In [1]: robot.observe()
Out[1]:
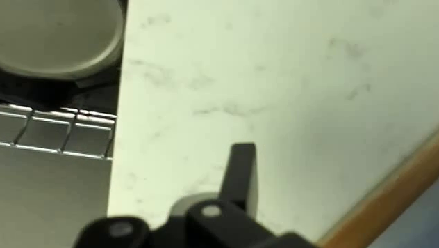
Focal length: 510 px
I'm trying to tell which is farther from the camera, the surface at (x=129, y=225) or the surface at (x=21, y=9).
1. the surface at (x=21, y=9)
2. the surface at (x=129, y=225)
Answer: 1
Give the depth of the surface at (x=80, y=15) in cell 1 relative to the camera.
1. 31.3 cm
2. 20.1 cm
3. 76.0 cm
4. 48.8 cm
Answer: 4
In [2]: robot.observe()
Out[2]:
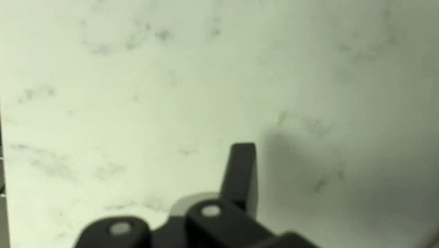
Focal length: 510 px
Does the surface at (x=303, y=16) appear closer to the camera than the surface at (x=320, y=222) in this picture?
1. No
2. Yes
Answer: 2
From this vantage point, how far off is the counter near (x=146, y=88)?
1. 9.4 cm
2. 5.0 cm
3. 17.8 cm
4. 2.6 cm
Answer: 3
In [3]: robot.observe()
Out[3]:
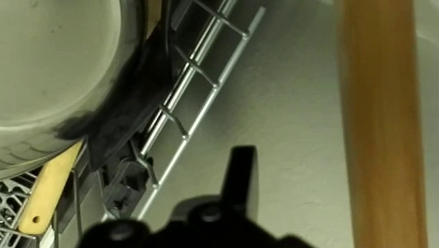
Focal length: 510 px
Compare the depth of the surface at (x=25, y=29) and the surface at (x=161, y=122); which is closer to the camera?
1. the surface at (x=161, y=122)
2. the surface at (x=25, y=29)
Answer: 2
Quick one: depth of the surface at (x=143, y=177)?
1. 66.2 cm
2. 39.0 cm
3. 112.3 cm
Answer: 2
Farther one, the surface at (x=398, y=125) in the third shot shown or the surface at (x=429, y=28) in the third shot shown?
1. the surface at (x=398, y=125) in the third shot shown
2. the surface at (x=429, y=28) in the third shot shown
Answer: 2
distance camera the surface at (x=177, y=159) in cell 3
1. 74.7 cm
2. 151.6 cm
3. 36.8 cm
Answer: 3
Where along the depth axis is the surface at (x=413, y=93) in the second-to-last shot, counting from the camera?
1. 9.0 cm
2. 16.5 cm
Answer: 2
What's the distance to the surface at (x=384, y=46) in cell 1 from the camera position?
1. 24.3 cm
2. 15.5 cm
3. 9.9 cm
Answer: 1
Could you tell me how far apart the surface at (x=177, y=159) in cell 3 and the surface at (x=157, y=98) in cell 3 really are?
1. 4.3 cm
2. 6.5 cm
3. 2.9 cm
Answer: 2
